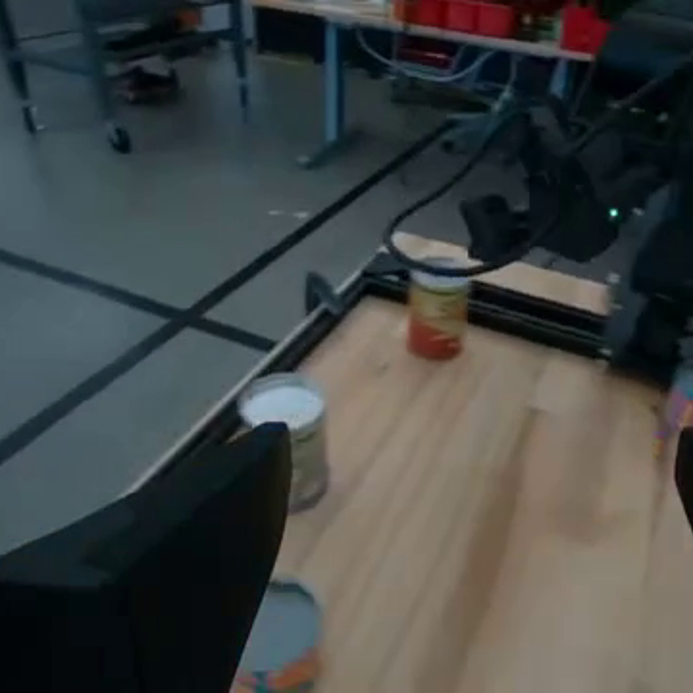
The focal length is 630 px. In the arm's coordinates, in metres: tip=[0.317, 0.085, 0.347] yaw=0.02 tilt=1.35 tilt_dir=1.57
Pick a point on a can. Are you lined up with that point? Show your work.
Can: at (280, 397)
Where the gripper would land if lowered vertically: below the picture
Gap right in the picture: about -0.119 m
Gap up in the picture: about 0.320 m
Picture right, in the arm's axes = (cos(yaw), sin(yaw)) = (cos(0.02), sin(0.02)) = (1.000, 0.020)
Picture up, in the arm's axes = (-sin(yaw), cos(yaw)) = (-0.020, 1.000)
Move = gap right * picture right + gap up * picture up = -0.119 * (1.000, 0.020) + 0.320 * (-0.020, 1.000) = (-0.125, 0.318) m
Target = tip + move = (0.317, 0.085) + (-0.125, 0.318) = (0.192, 0.403) m
Length of the move = sqrt((-0.125)^2 + 0.318^2) = 0.342 m
Lined up (within 0.02 m)? 0.342 >= 0.02, so no
